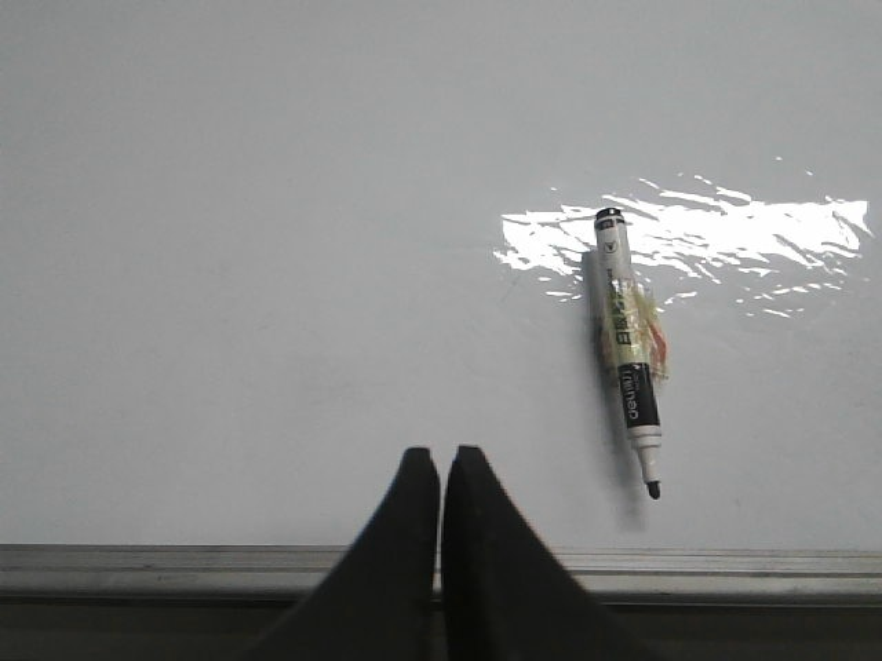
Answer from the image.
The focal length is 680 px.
Hey, is the marker within 11 centimetres of your fingertips right now? Answer: no
